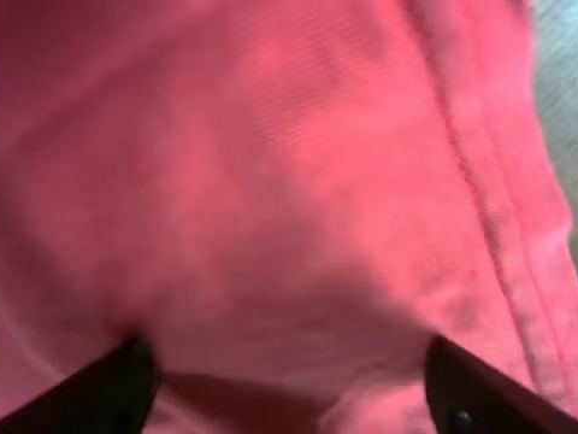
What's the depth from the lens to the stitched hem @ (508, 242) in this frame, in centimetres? 7.9 cm
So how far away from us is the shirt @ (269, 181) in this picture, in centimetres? 7.0 cm
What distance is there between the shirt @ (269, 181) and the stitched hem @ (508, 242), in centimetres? 5.0 cm
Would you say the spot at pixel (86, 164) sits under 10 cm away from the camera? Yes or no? yes
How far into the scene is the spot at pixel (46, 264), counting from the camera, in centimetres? 8.0 cm
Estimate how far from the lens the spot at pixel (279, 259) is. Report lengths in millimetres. 80 mm
